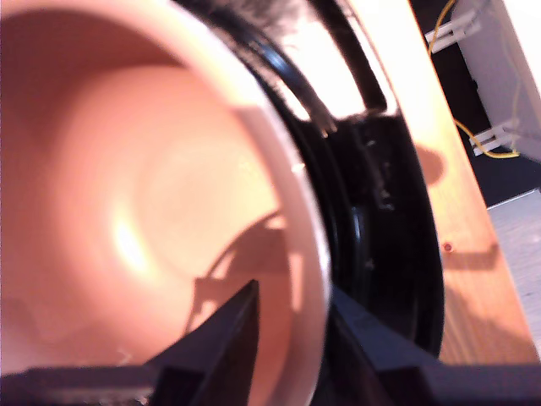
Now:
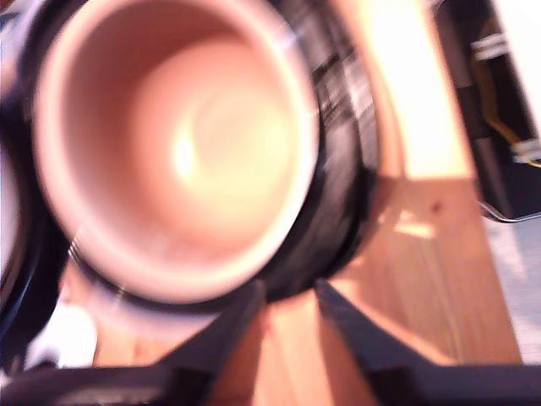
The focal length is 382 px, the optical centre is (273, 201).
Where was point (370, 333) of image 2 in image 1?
on the gripper
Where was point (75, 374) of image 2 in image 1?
on the gripper
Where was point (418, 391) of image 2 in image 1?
on the gripper
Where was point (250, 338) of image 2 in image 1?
on the gripper
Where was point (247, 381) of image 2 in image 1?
on the gripper
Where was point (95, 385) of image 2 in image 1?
on the gripper
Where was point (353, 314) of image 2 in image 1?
on the gripper
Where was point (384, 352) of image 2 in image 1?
on the gripper
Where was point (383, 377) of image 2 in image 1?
on the gripper
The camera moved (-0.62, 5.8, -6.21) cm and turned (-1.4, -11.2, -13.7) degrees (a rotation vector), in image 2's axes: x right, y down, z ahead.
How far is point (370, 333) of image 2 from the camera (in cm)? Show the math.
Match in image 1: it moves with the camera, so can't triangulate
Depth: about 9.1 cm
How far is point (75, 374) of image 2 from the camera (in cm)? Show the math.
Match in image 1: it moves with the camera, so can't triangulate
Depth: about 5.9 cm
